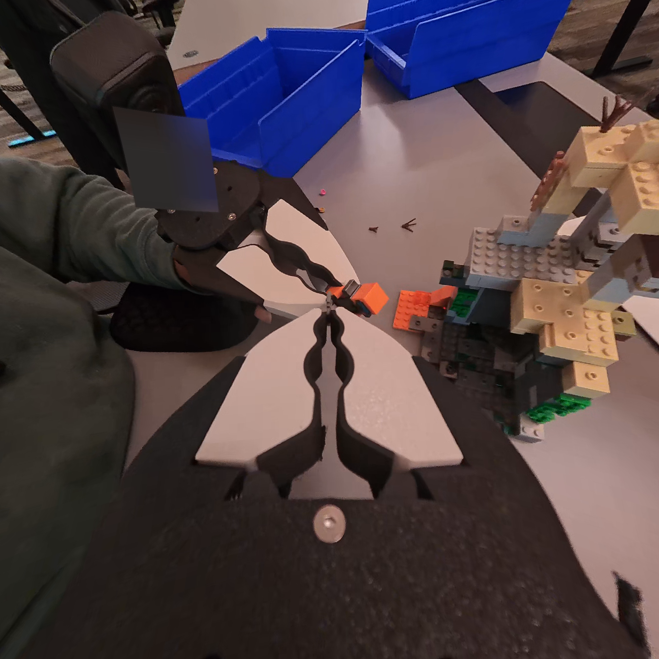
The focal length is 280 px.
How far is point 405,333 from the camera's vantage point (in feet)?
0.945

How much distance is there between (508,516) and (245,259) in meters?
0.172

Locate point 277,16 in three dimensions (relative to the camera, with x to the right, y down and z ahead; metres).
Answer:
(-0.129, -0.773, 0.683)

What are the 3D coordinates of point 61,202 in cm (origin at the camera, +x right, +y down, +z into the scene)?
(-30.4, -14.4, 31.4)

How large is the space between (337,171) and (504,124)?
0.273 m

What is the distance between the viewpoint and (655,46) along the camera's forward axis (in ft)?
5.919

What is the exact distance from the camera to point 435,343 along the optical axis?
0.271 meters

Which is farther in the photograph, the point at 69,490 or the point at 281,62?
the point at 281,62

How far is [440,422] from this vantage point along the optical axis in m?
0.073

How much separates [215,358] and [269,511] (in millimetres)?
278

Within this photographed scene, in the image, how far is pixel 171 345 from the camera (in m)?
0.307

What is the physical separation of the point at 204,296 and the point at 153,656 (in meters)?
0.325

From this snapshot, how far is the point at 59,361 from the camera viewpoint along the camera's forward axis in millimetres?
252

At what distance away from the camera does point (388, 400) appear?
0.079 meters

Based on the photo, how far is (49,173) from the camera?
30.8cm

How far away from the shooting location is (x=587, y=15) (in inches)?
85.18

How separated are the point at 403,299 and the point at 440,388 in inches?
9.02

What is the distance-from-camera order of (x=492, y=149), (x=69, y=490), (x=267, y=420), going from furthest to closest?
(x=492, y=149) → (x=69, y=490) → (x=267, y=420)

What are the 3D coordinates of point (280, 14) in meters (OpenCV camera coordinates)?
(-0.123, -0.786, 0.689)

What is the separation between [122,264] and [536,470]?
1.468 feet

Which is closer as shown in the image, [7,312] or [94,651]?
[94,651]

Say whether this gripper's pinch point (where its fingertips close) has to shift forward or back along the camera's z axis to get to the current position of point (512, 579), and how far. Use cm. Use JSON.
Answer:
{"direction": "back", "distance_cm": 10.1}

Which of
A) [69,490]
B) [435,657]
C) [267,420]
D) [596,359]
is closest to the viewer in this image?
[435,657]

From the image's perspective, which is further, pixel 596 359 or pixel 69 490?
pixel 69 490

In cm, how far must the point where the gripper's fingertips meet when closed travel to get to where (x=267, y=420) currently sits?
8.0

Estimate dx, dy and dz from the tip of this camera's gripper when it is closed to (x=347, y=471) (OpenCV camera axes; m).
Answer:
(0.015, 0.128, 0.088)

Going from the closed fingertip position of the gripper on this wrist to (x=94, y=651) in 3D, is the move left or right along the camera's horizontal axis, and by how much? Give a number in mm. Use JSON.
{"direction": "left", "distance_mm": 32}
